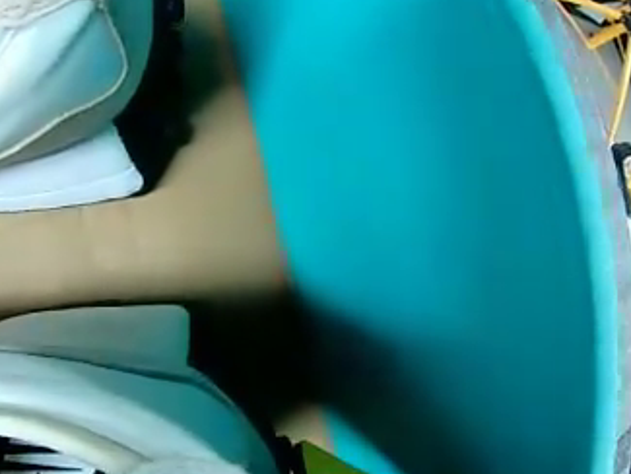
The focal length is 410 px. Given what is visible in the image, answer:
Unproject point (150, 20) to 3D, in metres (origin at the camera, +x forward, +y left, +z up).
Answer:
(0.092, 0.042, 0.060)

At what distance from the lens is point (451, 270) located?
0.246 feet

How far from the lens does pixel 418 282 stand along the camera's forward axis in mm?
86

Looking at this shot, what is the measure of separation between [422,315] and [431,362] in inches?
0.42

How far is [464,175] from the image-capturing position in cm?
6.6

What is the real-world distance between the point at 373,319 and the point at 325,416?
76 mm

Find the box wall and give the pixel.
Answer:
(420, 166)

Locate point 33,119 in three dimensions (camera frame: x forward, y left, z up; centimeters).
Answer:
(8.1, 6.8, 3.2)

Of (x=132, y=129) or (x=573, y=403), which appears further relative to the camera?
(x=132, y=129)

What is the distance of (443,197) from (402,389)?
5.4 centimetres

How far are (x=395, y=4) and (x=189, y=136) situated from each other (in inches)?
4.43

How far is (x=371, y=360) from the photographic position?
0.114m

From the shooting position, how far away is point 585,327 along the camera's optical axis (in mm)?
47

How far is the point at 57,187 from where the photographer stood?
0.124m

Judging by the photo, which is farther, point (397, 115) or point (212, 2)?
point (212, 2)

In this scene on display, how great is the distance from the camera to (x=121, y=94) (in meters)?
0.102

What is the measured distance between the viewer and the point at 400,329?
9.6cm

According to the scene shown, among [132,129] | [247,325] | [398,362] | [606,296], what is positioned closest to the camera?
[606,296]
